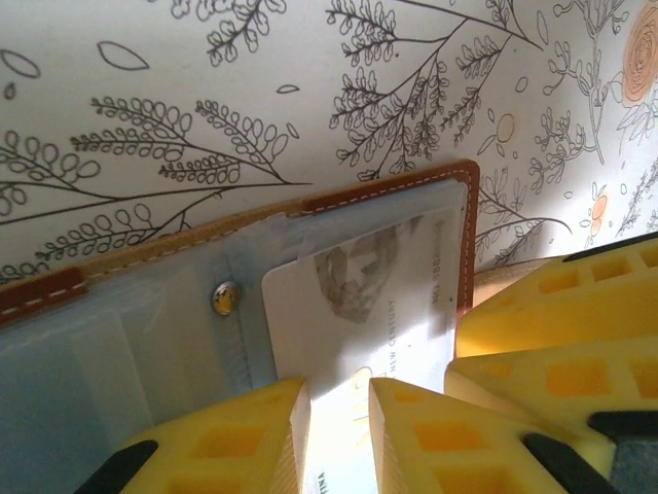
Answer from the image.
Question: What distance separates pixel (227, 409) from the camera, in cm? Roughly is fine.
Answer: approximately 7 cm

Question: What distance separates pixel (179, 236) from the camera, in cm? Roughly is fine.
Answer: approximately 7 cm

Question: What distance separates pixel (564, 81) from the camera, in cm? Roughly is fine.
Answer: approximately 14 cm

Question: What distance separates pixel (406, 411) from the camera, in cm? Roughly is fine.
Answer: approximately 7 cm

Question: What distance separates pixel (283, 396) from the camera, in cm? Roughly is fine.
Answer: approximately 8 cm

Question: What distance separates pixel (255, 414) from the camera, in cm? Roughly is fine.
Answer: approximately 7 cm

